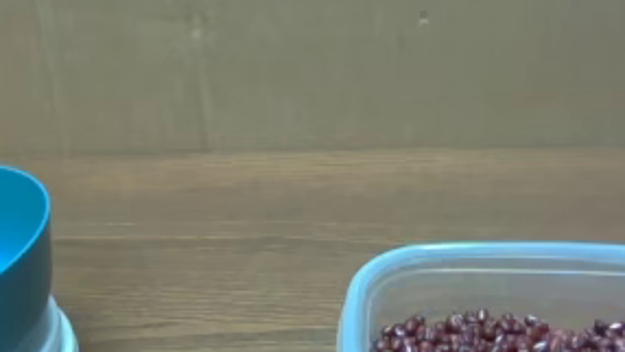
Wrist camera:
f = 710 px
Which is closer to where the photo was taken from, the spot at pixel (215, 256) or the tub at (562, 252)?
the tub at (562, 252)
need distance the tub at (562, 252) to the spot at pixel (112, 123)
44.0 cm
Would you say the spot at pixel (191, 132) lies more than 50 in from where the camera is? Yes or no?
no
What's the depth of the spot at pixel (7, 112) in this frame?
65.7 cm
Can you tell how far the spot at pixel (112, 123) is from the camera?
65.1 cm
